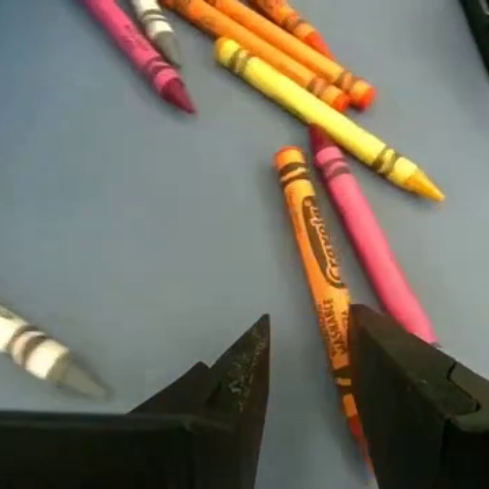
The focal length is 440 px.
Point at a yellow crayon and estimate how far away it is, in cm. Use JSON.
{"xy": [382, 158], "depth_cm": 13.9}
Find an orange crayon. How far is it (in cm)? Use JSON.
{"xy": [337, 97], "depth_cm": 14.8}
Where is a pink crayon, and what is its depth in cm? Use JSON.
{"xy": [387, 279], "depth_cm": 12.0}
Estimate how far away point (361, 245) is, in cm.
12.5
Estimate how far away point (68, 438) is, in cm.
3.6
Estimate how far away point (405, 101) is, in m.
0.164
